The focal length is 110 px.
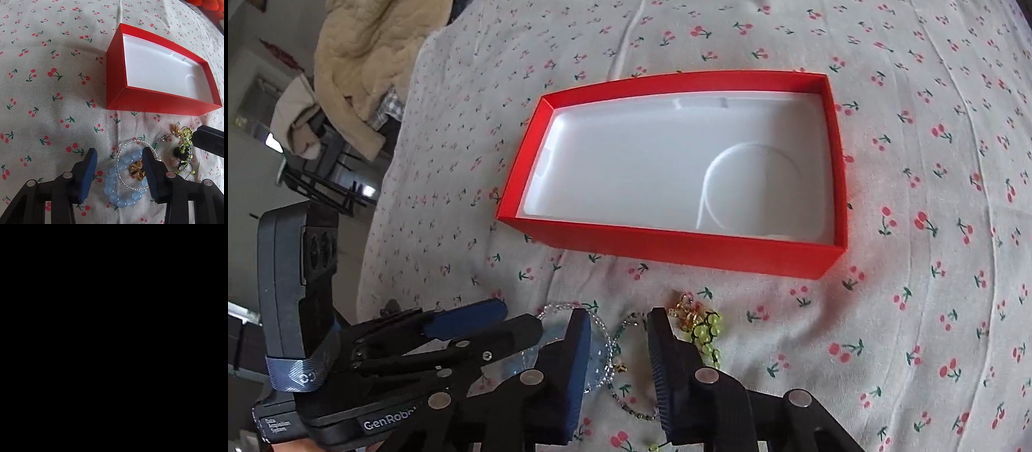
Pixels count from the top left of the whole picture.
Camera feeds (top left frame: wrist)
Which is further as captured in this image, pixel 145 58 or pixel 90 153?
pixel 145 58

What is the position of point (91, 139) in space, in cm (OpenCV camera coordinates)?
(-2.2, 3.0, 13.3)

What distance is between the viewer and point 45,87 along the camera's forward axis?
12.8 cm

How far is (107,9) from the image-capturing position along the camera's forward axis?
0.647 feet

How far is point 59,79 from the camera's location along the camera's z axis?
0.135 m

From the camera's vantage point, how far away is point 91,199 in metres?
0.114

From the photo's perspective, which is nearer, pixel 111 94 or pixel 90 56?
pixel 111 94

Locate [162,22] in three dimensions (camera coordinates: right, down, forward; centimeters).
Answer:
(12.1, -22.5, 23.9)

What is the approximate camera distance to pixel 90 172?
8.6 centimetres

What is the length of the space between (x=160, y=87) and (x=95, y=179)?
131 millimetres

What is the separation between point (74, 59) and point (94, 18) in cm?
10.3

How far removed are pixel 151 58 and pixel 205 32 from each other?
16.61 inches

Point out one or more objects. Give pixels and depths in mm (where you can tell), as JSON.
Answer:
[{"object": "green bead bracelet", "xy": [184, 151]}, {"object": "red box", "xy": [155, 101], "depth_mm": 130}, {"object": "clear bead bracelet", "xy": [129, 143]}, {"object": "light blue bead bracelet", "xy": [121, 194]}, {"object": "red plush", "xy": [206, 5]}]

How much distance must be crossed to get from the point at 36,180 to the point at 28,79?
0.115m

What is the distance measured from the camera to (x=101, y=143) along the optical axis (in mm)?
136

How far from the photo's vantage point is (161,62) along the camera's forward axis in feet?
0.513

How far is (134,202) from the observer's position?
12.4 cm

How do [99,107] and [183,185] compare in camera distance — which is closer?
[183,185]
